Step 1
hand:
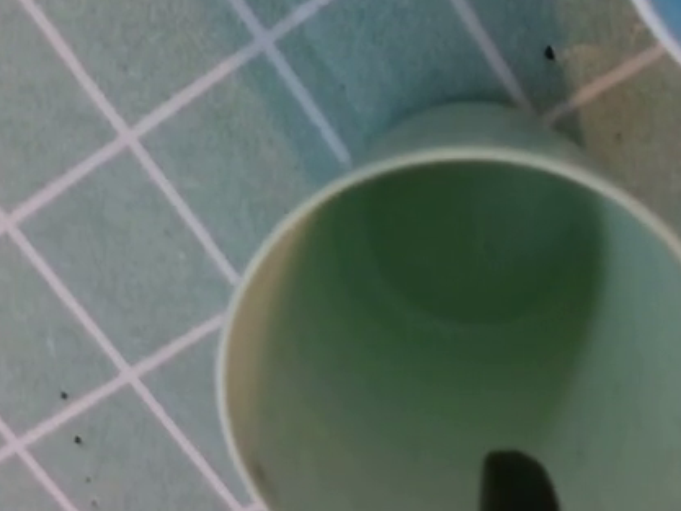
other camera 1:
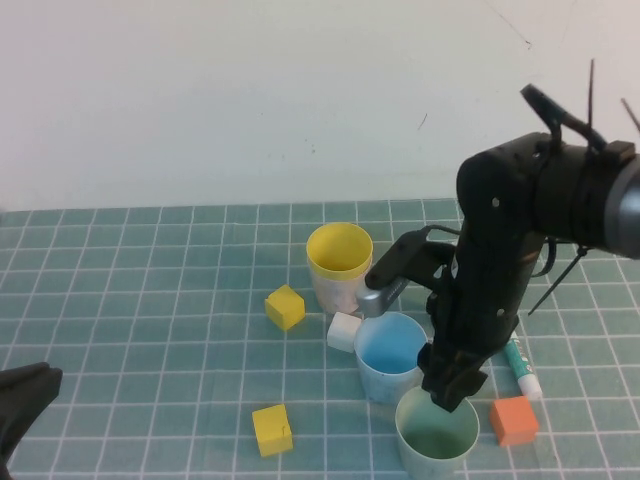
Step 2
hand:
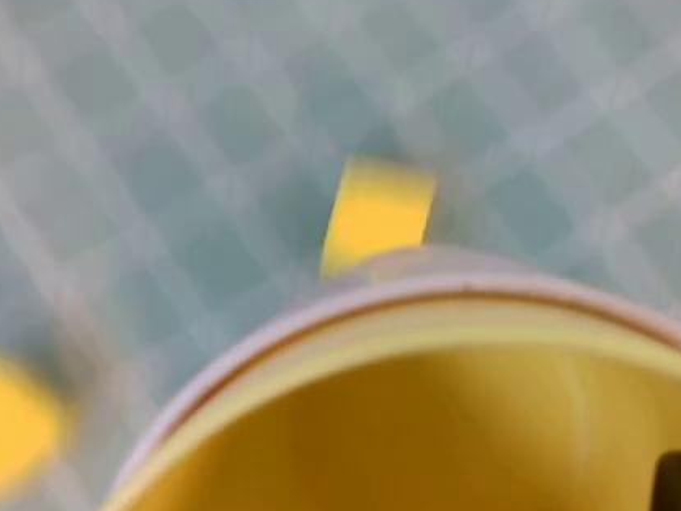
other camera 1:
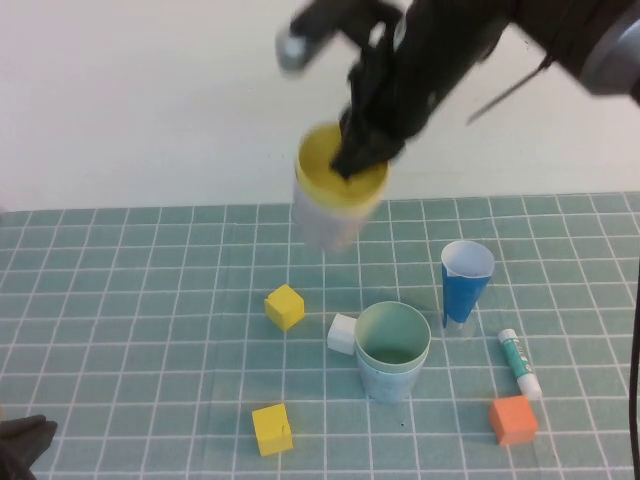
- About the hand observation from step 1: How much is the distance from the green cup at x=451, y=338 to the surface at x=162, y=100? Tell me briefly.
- Approximately 8.2 centimeters.
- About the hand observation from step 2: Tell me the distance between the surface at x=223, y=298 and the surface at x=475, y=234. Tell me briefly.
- Around 9.6 centimeters.
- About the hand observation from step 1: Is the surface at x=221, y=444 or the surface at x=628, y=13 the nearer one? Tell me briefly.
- The surface at x=628, y=13 sits closer.
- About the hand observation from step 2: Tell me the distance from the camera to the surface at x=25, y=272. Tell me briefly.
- Estimated at 35.8 centimeters.
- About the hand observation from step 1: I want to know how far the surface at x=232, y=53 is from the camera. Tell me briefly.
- Roughly 20.1 centimeters from the viewpoint.
